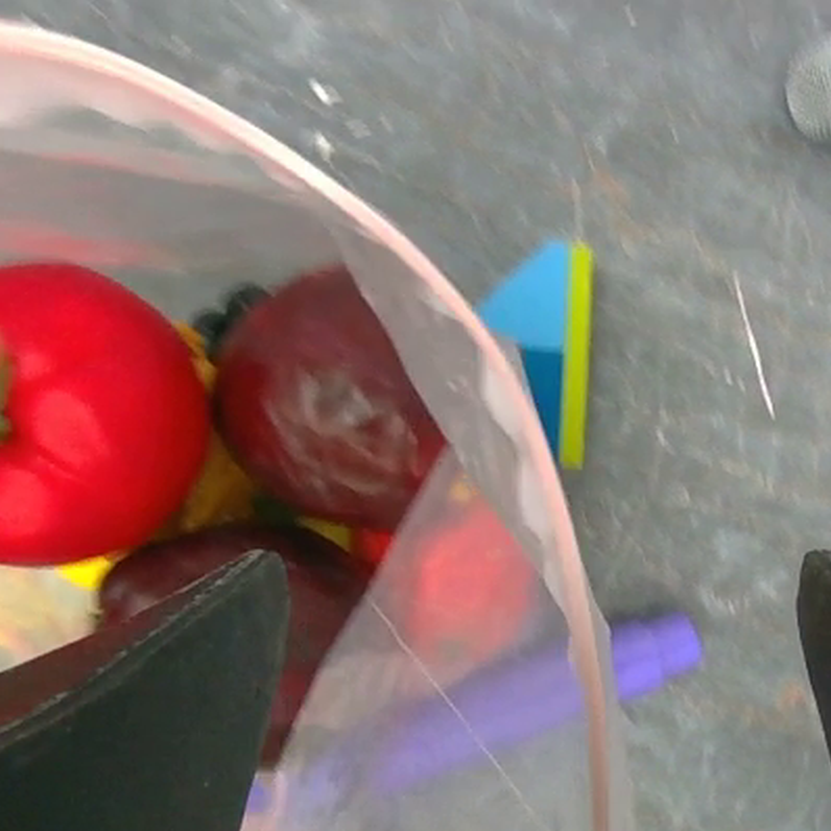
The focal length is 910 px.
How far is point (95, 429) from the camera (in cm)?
22.1
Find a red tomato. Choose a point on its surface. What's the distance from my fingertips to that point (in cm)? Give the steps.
Where the fingertips would meet: at (541, 566), depth ~ 15.0 cm
Red tomato: at (49, 441), depth ~ 21.8 cm
Ahead = object depth - fingertip depth = 21.8 - 15.0 = 6.8 cm
Right of the fingertips ~ -12.0 cm
Down from the fingertips ~ -2.2 cm
Distance = sqrt(ahead**2 + right**2 + down**2) = sqrt(6.8**2 + (-12.0)**2 + (-2.2)**2) = 14.0 cm
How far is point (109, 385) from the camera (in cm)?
22.3
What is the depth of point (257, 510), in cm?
28.4
